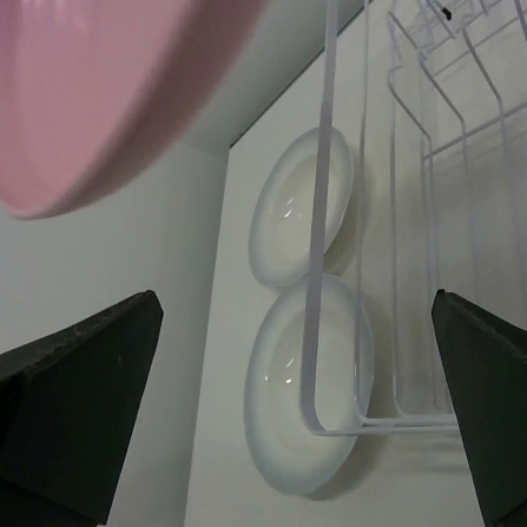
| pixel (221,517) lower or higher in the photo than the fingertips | lower |
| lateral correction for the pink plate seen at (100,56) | left |
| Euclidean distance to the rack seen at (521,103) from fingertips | 0.275 m |
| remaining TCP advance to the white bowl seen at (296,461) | 0.025 m |
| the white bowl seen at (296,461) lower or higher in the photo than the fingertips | lower |
